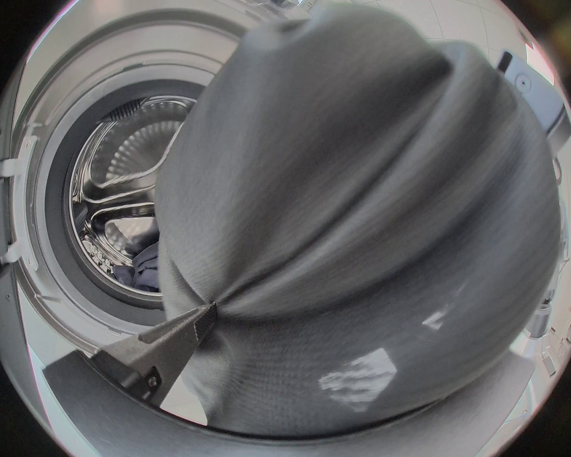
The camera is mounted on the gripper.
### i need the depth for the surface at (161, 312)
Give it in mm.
175

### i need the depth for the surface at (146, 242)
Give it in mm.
323

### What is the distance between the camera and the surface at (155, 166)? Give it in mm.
284

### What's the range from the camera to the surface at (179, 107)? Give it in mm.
286

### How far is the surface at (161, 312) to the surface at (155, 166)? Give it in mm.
318

